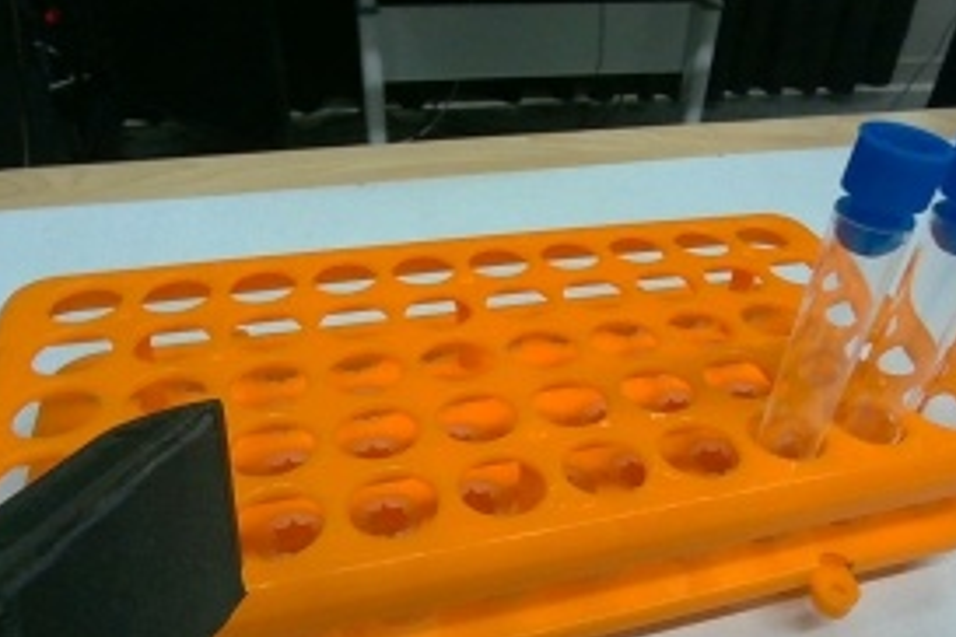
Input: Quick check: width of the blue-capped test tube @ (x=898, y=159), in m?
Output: I'd estimate 0.014 meters.
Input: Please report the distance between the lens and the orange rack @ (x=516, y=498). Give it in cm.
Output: Looks like 16.5 centimeters.
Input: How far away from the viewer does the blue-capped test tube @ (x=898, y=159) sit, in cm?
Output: I'd estimate 12.6 centimeters.
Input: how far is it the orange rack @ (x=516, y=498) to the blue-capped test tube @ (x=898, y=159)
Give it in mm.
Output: approx 97 millimeters
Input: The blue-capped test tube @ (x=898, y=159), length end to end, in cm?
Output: Somewhere around 7.1 centimeters.
